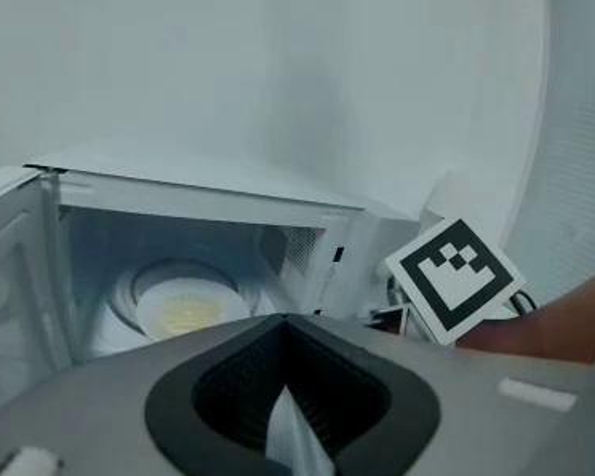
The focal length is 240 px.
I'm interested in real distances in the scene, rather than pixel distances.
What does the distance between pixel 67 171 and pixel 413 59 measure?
922mm

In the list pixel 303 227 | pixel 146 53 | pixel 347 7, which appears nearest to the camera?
pixel 303 227

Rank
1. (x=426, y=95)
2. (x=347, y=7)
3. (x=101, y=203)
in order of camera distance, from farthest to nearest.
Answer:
(x=426, y=95)
(x=347, y=7)
(x=101, y=203)

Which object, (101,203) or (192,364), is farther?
(101,203)

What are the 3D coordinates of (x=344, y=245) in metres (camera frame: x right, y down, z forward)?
(0.062, 0.010, 0.318)

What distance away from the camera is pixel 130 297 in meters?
0.324

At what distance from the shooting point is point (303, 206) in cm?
26.0

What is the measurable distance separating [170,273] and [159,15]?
0.571 m

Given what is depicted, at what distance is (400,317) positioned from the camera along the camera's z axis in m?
0.146

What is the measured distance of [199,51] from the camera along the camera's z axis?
42.9cm

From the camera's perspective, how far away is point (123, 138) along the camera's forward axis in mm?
452

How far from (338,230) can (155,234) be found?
1.177 ft

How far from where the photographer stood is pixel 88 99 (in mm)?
381

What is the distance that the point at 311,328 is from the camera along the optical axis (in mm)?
97

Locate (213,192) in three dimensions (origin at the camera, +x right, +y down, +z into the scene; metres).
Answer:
(-0.077, -0.041, 0.210)

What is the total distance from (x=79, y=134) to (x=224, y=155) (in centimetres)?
36.1

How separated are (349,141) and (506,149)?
64.1 cm

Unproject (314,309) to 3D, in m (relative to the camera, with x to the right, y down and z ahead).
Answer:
(0.025, 0.105, 0.353)

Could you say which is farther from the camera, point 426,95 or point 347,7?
point 426,95

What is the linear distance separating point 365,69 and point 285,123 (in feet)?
0.994

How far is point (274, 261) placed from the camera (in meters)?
0.417

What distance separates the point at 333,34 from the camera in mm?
512

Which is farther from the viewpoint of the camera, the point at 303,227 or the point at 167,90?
the point at 167,90
